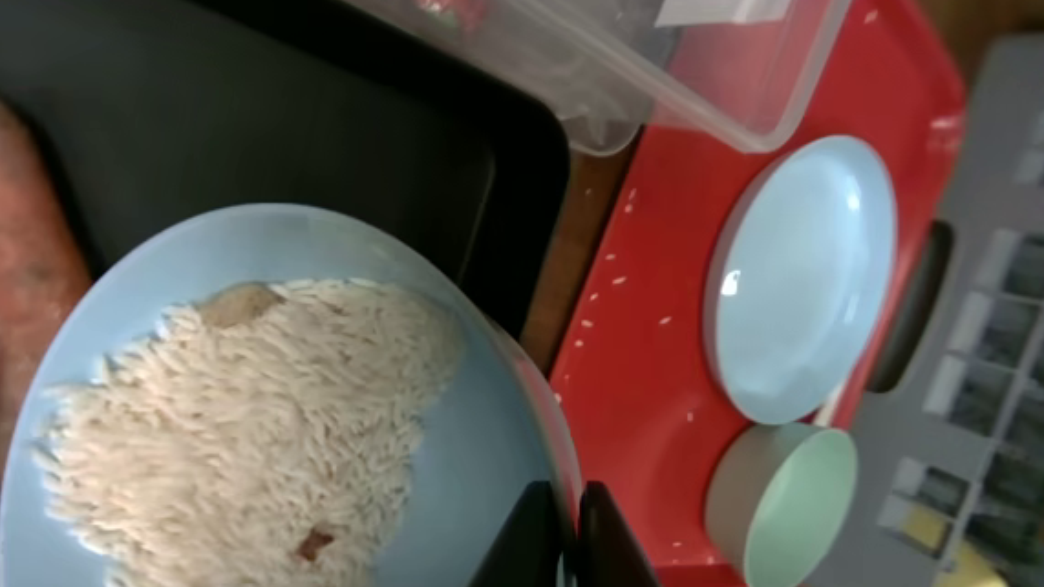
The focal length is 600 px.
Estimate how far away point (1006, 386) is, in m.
0.419
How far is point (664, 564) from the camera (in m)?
0.385
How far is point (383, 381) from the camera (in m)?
0.140
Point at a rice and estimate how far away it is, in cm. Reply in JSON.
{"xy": [223, 459], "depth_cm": 13.5}
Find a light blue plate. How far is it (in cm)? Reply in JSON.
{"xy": [799, 267], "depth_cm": 38.8}
